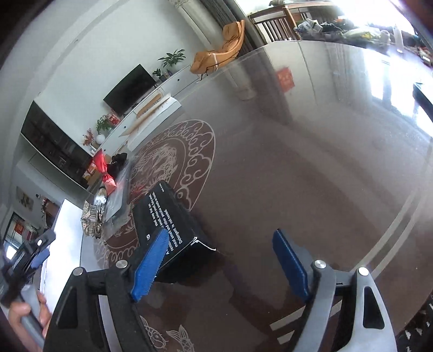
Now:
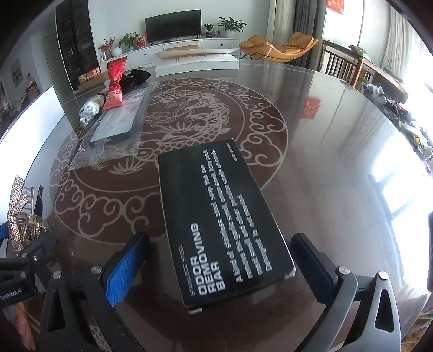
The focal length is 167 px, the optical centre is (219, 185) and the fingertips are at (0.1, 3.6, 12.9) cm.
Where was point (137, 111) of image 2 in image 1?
[125, 187]
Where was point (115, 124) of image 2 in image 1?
[114, 204]
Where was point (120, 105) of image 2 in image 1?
[115, 188]
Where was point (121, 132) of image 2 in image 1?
[118, 209]
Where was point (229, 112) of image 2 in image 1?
[176, 152]
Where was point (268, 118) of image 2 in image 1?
[201, 137]
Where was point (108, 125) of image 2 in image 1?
[112, 207]
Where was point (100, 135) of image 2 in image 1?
[109, 216]
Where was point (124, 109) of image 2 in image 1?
[118, 190]
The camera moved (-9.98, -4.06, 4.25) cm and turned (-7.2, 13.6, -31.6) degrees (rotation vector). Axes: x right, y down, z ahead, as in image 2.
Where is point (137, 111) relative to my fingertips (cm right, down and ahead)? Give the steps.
Same point in image 1: (125, 187)
Lens distortion: significant, but it mostly cancels in the depth
Corrected for the turn = (125, 187) rotated by (7.2, -13.6, 31.6) degrees = (85, 93)
Parallax in x = 85 - 137 = -52 px
Pixels from centre = 85 - 219 = -134 px
Depth = (focal length * move right - pixels from centre * move ahead) / parallax = (167 * (-9.98) - (-134) * 4.25) / (-52) = (-1666.66 - (-569.5)) / (-52) = -1097.16 / (-52) = 21.1 cm
Right of the camera ~ -12.2 cm
Down from the camera ~ -11.1 cm
From the fingertips = (right, down, depth) - fingertips = (-12.2, -11.1, 21.1) - (0.1, 3.6, 12.9) = (-12.3, -14.7, 8.2) cm
Between the fingers? no
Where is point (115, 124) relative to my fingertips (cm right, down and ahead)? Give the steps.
Same point in image 1: (114, 204)
Lens distortion: too large to triangulate
Depth by eye ~ 18.9 cm
Right of the camera ~ -14.5 cm
Down from the camera ~ -8.6 cm
From the fingertips = (right, down, depth) - fingertips = (-14.5, -8.6, 18.9) - (0.1, 3.6, 12.9) = (-14.6, -12.2, 6.0) cm
Between the fingers? no
